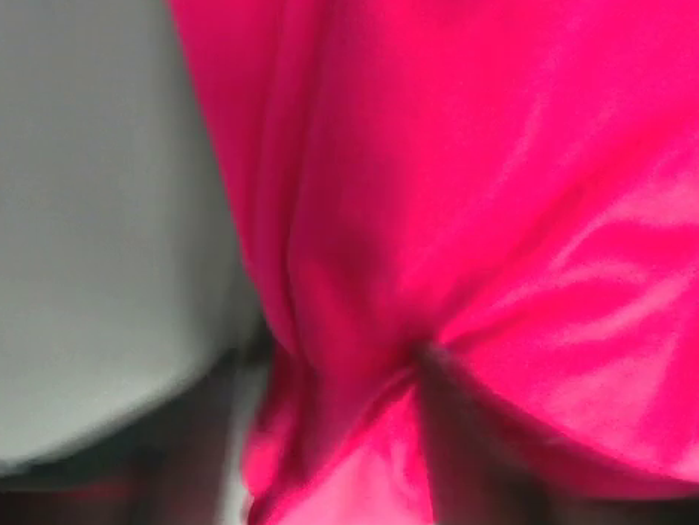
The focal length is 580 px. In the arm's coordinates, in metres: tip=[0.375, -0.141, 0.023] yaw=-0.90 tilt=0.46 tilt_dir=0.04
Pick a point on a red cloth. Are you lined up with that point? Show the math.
Red cloth: at (497, 137)
Where the gripper would land: (325, 358)
Offset right in the picture ≈ 0.032 m
Offset up in the picture ≈ 0.059 m
Picture right, in the arm's axes = (cos(yaw), sin(yaw)) = (cos(-0.90), sin(-0.90)) = (0.622, -0.783)
Picture up, in the arm's axes = (-sin(yaw), cos(yaw)) = (0.783, 0.622)
Move = offset right × picture right + offset up × picture up = 0.032 × (0.622, -0.783) + 0.059 × (0.783, 0.622) = (0.066, 0.012) m
New position = tip + move = (0.375, -0.141) + (0.066, 0.012) = (0.441, -0.129) m
Length of the move = √(0.066² + 0.012²) = 0.067 m
Lined up (within 0.02 m)? 0.067 ≥ 0.02, so no
